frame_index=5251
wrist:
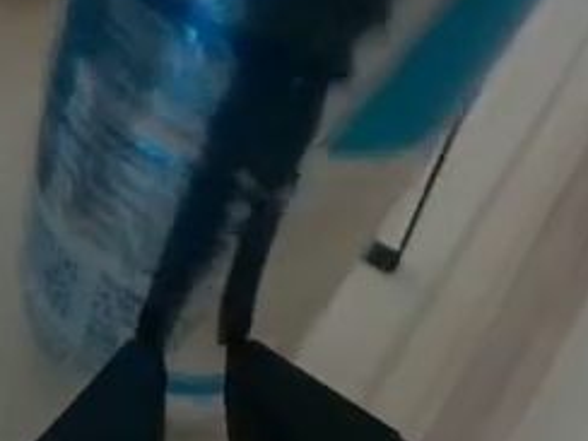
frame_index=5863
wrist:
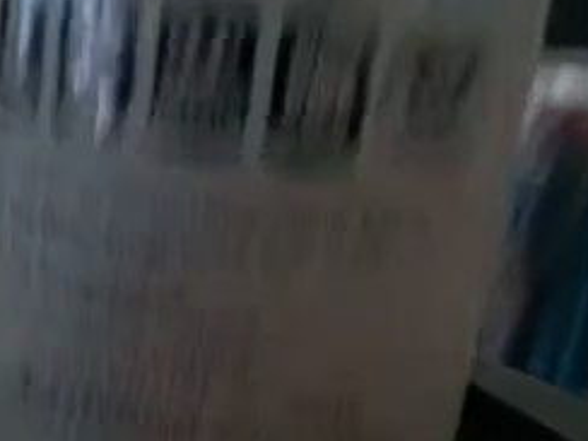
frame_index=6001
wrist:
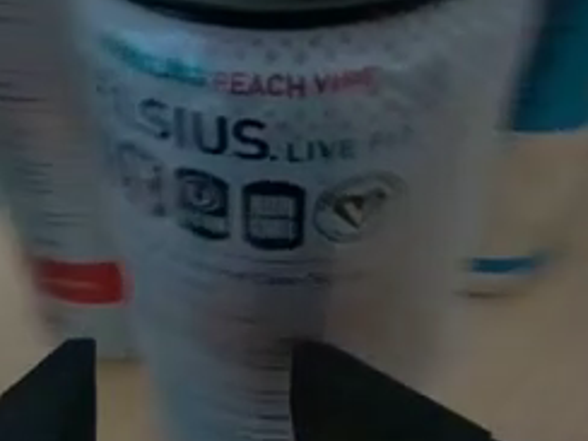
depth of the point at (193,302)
approx. 109 millimeters
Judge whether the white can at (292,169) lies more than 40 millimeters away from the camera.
yes
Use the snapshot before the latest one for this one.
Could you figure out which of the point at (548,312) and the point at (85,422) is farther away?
the point at (548,312)
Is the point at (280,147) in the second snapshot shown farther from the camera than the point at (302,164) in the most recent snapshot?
no
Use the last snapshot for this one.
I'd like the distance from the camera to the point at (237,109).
approx. 87 millimeters
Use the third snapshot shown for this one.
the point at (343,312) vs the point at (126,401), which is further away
the point at (126,401)
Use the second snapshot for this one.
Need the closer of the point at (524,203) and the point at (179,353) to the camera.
the point at (179,353)
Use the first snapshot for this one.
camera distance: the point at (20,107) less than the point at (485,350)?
yes
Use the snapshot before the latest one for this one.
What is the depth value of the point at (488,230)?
approx. 79 millimeters
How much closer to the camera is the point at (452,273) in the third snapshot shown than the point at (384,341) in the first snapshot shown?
205 millimeters
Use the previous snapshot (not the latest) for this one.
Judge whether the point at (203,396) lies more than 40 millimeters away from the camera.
yes
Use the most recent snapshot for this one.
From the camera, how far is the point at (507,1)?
approx. 93 millimeters
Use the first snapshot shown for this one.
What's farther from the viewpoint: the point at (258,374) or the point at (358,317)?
the point at (358,317)
